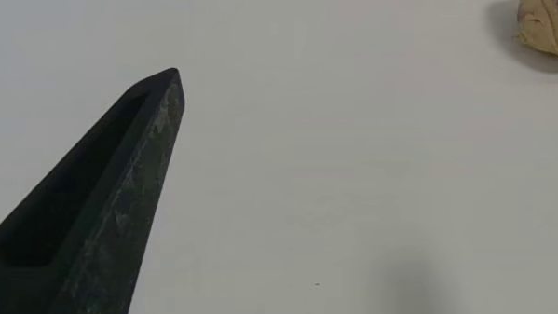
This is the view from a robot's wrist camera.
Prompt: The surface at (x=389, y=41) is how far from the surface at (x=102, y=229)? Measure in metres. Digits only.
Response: 0.232

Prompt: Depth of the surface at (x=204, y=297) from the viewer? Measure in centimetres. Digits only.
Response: 20.8

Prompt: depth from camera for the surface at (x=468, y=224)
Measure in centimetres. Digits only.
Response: 21.0

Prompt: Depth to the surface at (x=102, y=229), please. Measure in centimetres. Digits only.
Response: 8.7

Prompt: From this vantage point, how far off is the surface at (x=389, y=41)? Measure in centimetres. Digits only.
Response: 29.4

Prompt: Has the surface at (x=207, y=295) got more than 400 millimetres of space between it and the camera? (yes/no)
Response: No

